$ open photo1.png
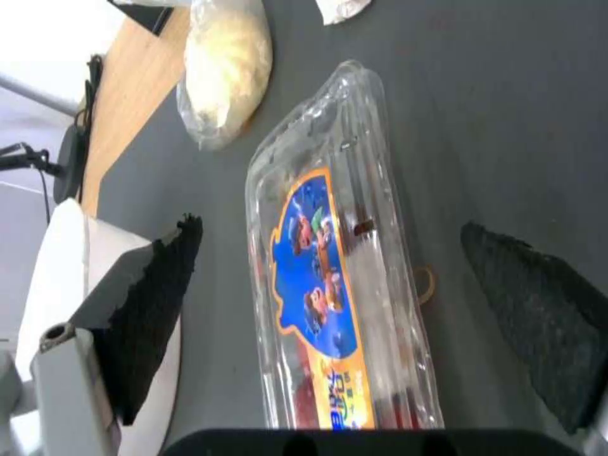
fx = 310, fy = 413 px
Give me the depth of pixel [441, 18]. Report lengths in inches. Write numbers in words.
seven inches

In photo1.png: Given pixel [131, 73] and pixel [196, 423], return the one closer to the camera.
pixel [196, 423]

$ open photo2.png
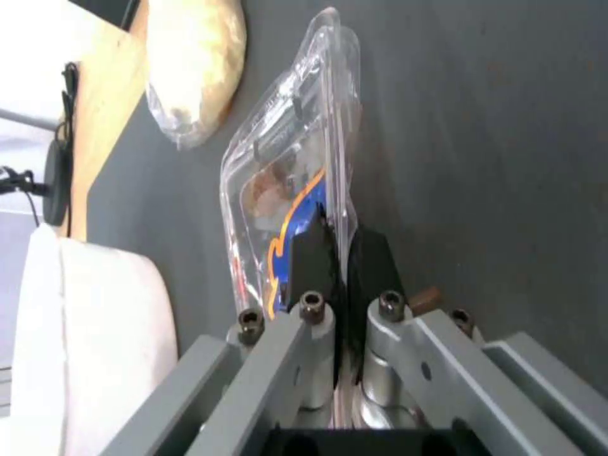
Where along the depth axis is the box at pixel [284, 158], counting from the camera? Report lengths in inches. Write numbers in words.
six inches

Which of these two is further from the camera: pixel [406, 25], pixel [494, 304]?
pixel [406, 25]

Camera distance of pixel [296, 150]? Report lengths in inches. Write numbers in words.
six inches

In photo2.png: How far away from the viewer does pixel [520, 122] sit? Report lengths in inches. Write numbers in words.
five inches

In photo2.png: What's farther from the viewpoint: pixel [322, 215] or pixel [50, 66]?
pixel [50, 66]

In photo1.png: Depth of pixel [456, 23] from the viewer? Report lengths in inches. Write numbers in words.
seven inches

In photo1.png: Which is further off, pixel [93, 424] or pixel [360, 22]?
pixel [360, 22]

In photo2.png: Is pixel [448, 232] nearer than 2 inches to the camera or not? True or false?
false

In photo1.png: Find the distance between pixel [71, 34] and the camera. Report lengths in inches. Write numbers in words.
twenty-six inches

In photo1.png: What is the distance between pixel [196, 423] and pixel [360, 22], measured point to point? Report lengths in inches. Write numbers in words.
eleven inches

